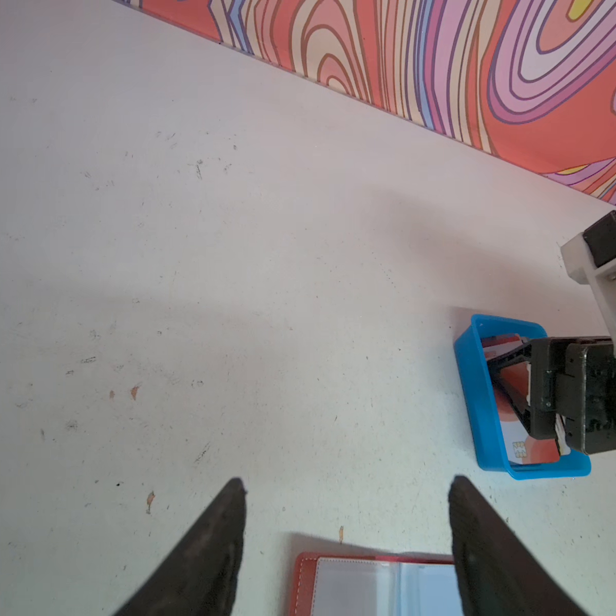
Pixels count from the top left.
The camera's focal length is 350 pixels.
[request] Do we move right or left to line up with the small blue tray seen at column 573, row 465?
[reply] right
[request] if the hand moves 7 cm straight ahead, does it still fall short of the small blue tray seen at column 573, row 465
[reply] yes
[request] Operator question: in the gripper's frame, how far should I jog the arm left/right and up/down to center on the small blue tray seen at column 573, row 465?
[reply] right 18.7 cm and down 15.3 cm
